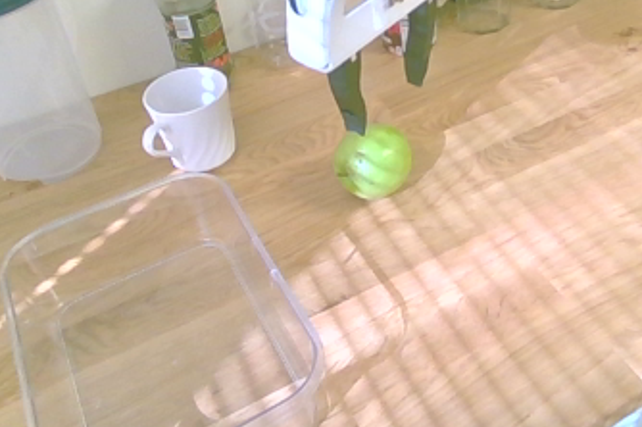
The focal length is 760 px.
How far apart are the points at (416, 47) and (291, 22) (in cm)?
16.6
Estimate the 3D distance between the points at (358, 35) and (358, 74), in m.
0.044
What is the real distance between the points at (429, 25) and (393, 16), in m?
0.077
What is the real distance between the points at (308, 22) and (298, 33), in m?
0.015
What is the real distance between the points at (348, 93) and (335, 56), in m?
0.064
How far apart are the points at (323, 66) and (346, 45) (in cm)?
2.7
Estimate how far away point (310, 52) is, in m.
0.553
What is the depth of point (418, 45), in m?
0.689
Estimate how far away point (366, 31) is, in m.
0.589
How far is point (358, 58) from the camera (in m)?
0.607
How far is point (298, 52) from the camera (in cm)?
56.0
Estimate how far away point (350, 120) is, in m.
0.654
